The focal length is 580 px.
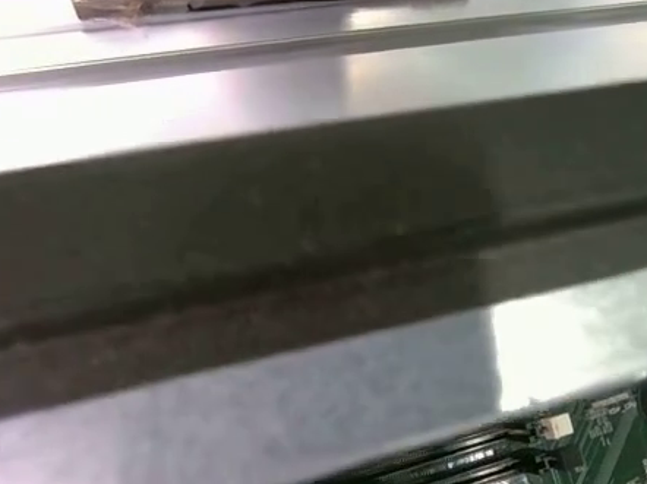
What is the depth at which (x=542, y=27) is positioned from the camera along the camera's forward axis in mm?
244

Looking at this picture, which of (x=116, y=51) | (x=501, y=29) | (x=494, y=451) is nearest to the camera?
(x=494, y=451)

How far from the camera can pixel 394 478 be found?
0.563ft

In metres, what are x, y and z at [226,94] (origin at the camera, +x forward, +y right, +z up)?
(0.214, -0.034, 0.052)

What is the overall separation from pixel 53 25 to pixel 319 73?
9.5 centimetres

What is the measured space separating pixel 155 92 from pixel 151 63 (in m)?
0.01

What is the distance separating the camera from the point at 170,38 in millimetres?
222

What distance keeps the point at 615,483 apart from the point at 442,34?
0.592 ft

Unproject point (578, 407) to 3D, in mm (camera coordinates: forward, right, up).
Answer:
(189, 87, -56)

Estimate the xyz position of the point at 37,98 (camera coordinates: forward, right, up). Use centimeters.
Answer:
(20.7, -9.7, 4.8)

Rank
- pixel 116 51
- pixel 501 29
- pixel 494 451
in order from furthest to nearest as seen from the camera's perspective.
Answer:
1. pixel 501 29
2. pixel 116 51
3. pixel 494 451

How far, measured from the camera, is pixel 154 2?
22.1 cm

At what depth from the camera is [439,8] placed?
24.4cm

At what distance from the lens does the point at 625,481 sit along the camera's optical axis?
18.4cm

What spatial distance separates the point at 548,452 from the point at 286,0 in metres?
0.19

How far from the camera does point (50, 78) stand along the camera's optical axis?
8.31 inches

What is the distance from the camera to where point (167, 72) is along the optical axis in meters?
0.22

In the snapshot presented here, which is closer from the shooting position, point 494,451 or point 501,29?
point 494,451

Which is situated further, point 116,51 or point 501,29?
point 501,29

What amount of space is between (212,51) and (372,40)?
6.1 centimetres

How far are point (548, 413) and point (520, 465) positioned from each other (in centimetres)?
2.2

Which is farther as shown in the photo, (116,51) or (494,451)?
(116,51)

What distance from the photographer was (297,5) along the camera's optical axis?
0.768 feet
